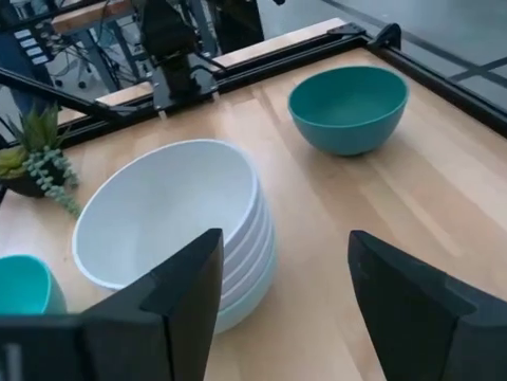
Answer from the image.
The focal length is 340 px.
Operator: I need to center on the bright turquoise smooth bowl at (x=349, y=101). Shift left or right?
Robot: right
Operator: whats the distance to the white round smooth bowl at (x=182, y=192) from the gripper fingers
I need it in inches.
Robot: 8.8 in
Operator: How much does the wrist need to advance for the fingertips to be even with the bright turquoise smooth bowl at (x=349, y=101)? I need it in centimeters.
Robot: 42.3 cm
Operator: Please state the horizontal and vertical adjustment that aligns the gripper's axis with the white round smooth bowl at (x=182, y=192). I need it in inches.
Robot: left by 3.2 in, down by 2.3 in
